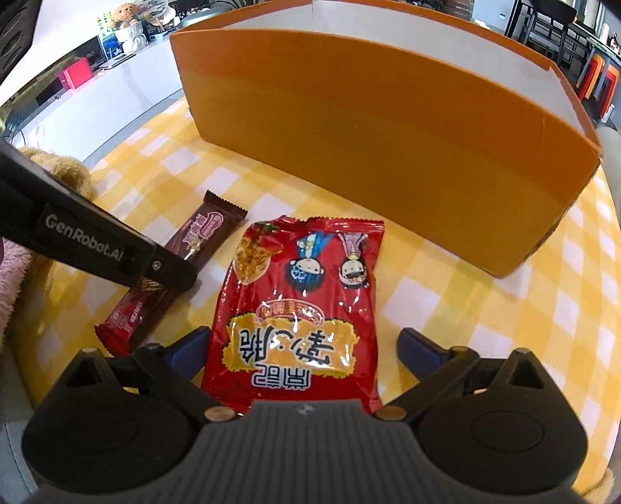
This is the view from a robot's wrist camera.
Question: From where the camera sits, does the surface at (x=504, y=151) lie nearer than the surface at (x=163, y=202)? Answer in JSON.
Answer: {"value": true}

Question: How far away from the viewer does the surface at (x=308, y=343) sit (millimetres)? Roughly is fine. Answer in JSON.
Answer: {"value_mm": 129}

Question: From the red snack bag at (x=299, y=310), how far is the surface at (x=462, y=286) (millimetres)? Roughly is fine. Answer in JSON.
Answer: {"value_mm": 105}

Question: 90 mm — is the surface at (x=462, y=286) closer than that to the camera? Answer in JSON.
Answer: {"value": false}

Question: the surface at (x=408, y=63) vs the surface at (x=402, y=384), which is further away
Answer in JSON.
Answer: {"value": "surface at (x=402, y=384)"}

Question: How far off is the red snack bag at (x=299, y=310) from whoever took this picture (millimetres)? Roughly is fine. Answer in JSON.
Answer: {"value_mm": 137}

Question: How much distance separates the camera from the surface at (x=457, y=161) (millimetres)? Roughly is fine. Answer in JSON.
Answer: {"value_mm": 126}

Question: Please estimate how far the surface at (x=457, y=161) lies from the surface at (x=408, y=63). Measure in millimetres. Roughly is fine. Answer in JSON.
Answer: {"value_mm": 54}

